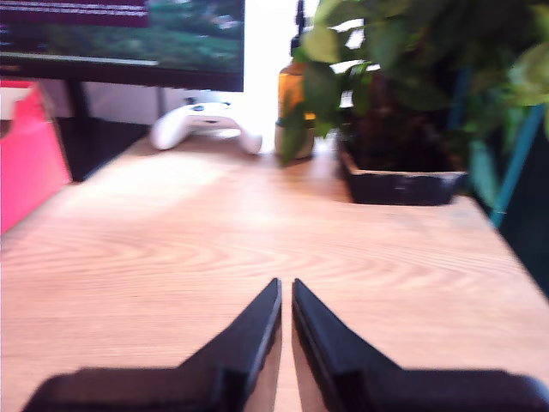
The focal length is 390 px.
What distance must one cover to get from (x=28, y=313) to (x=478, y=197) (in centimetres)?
46.0

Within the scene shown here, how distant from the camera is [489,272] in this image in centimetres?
34.1

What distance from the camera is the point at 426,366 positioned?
0.260 metres

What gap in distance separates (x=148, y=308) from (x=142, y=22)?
28.3cm

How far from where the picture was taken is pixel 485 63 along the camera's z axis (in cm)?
39.5

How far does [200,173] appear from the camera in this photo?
0.483 metres

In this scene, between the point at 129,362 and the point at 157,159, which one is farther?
the point at 157,159

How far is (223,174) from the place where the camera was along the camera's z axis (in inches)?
19.00

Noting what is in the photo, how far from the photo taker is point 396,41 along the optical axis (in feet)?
1.156

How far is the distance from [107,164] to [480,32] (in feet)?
1.444

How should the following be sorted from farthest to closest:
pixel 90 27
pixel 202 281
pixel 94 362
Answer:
pixel 90 27, pixel 202 281, pixel 94 362

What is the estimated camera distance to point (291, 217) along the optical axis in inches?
15.97

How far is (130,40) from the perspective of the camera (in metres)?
0.405

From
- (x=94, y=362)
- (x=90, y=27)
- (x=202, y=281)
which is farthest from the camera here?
(x=90, y=27)

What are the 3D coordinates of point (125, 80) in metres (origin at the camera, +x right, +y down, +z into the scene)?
(-0.168, -0.138, 0.429)

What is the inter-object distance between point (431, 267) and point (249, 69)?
0.872ft

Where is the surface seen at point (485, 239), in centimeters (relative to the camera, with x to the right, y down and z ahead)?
(20.1, 3.2, 38.2)

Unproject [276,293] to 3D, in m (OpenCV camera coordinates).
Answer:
(-0.001, 0.026, 0.116)

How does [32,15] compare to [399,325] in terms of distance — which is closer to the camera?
[399,325]

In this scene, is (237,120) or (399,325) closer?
(399,325)

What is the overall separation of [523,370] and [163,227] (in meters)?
0.316

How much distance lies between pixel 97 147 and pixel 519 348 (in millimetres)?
515

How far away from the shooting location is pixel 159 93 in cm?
57.3
